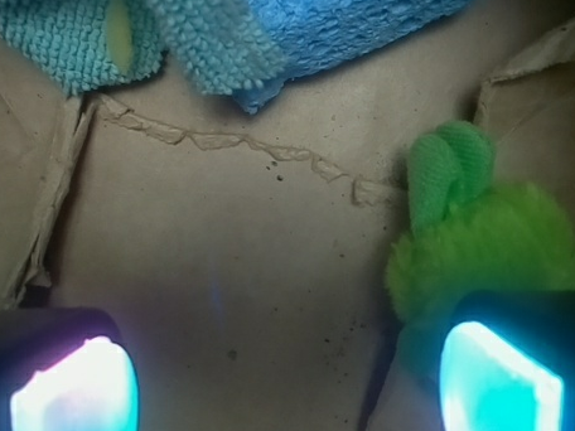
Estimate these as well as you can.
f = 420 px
- How far is the point at (468, 109) from me, looking through this camera? (in cm) Answer in a sentence.
- Measured from the camera, the point at (468, 109) is 11.8 centimetres away.
- Tell me the distance from the camera to the point at (489, 235). (in cm) Answer in a sentence.
- As far as I can tell, the point at (489, 235) is 9.0 centimetres from the camera.
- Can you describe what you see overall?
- I see a worn brown surface, like cardboard, with torn edges and a few dark specks. Blue textured, cloth-like or spongy items lie along the top, and a fuzzy yellow-green item with green mesh-like loops is on the right. My two gripper fingers, with brightly glowing tips, show at the bottom corners.
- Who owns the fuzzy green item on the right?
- Can't tell from the photo.
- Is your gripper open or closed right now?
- It's open.
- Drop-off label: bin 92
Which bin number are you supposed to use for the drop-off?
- The drop-off is bin 92.
- the depth at the point at (333, 158)? (in cm) Answer in a sentence.
- In this image, the depth of the point at (333, 158) is roughly 11.8 centimetres.
- Report the depth value at the point at (53, 258). (in cm) Answer in a sentence.
- Relative to the camera, the point at (53, 258) sits at a depth of 11.4 centimetres.
